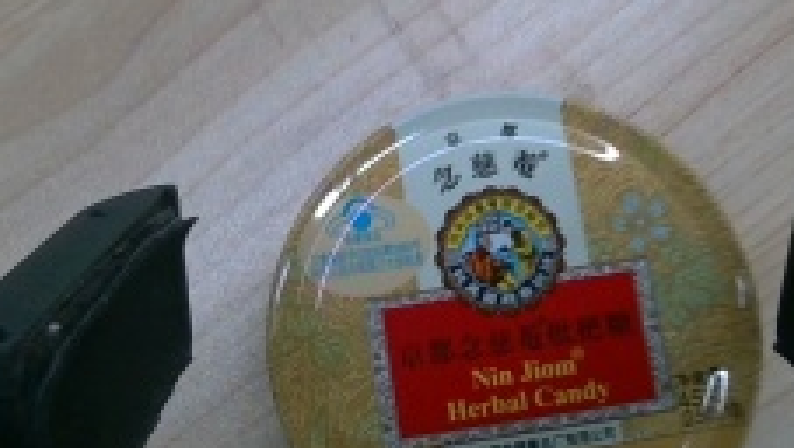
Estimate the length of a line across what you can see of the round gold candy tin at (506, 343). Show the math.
Physical size ≈ 6.8 cm
Endpoints: (271, 343), (757, 343)
Size in the image = 757 - 271 = 486 px
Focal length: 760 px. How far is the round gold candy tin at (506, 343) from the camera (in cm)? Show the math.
Depth = focal length * physical size / size in the image = 760 * 6.8 / 486 = 10.6 cm
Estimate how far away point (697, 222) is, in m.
0.109
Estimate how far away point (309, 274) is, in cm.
10.9
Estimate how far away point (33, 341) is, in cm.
6.4
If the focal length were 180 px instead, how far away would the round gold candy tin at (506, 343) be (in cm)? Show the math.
Depth = focal length * physical size / size in the image = 180 * 6.8 / 486 = 2.5 cm
